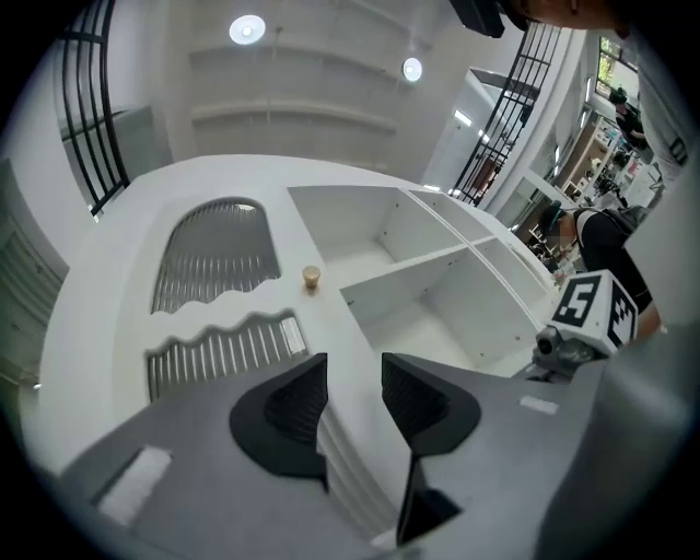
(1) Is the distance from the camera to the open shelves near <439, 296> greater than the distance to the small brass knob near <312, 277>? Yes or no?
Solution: yes
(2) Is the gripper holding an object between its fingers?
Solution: No, there is nothing between the gripper's fingers.
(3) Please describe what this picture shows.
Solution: A fisheye view past a gripper's two dark fingers shows a white cabinet with open compartments and ribbed panels, with people and cluttered shelves in the background at the right.
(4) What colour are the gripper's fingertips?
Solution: Black.
